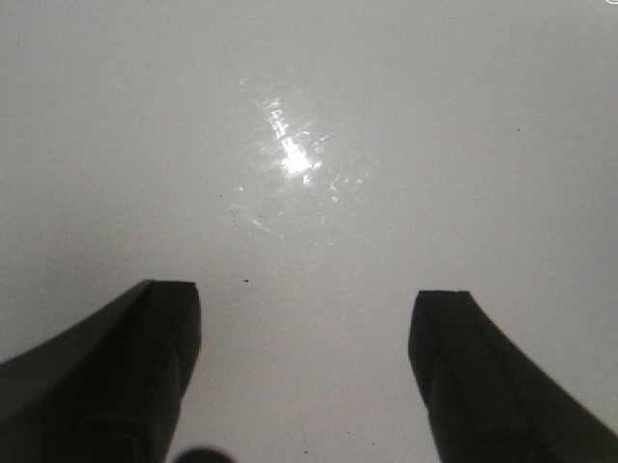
- If I drew a straight line from the spot at (435, 387) to the spot at (526, 116), how long would it be, in centimetres?
- 33.1 centimeters
- depth of the spot at (435, 387)
[centimetres]
- 9.3 centimeters
- Not the pixel distance, the real one: how far is the spot at (399, 364) from the spot at (96, 79), in centimetres?
- 34.0 centimeters
- Say whether the spot at (96, 79) sits closer to the lens than the spot at (399, 364) does. (Y/N)
- N
- Using depth, how far is the spot at (285, 157) from the spot at (529, 224), in centimetres?
- 18.5 centimeters
- how far away is the spot at (285, 157) from the camera in this shot
[centimetres]
- 37.0 centimeters
